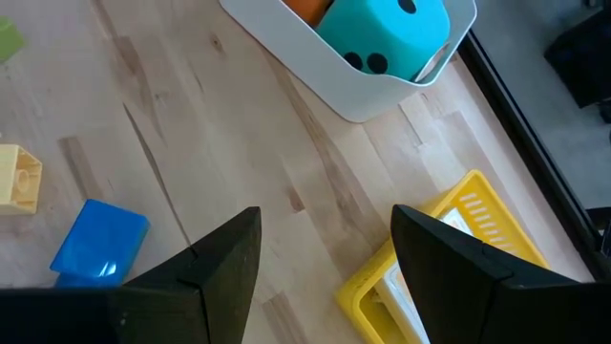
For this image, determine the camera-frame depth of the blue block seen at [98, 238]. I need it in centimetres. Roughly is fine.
16 centimetres.
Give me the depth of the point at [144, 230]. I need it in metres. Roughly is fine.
Roughly 0.18 metres.
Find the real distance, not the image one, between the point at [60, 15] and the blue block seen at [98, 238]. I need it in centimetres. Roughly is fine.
They're about 17 centimetres apart.
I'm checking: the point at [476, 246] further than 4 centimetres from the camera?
yes
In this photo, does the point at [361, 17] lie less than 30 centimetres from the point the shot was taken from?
yes
